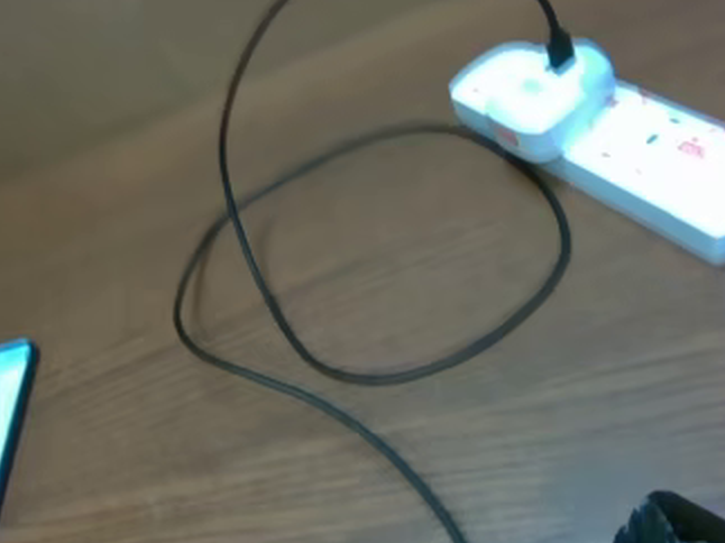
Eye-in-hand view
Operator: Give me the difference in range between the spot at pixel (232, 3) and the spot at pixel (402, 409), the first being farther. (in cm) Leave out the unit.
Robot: 21.3
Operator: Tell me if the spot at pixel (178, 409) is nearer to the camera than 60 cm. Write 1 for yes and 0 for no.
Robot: 1
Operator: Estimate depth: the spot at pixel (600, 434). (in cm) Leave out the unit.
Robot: 34.8
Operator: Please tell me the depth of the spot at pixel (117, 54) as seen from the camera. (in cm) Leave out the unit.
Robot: 61.9
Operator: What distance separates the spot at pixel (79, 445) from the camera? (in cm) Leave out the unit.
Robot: 44.3
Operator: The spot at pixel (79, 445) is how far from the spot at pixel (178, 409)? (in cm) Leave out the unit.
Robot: 7.1
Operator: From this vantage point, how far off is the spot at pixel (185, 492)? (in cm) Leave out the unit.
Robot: 39.7
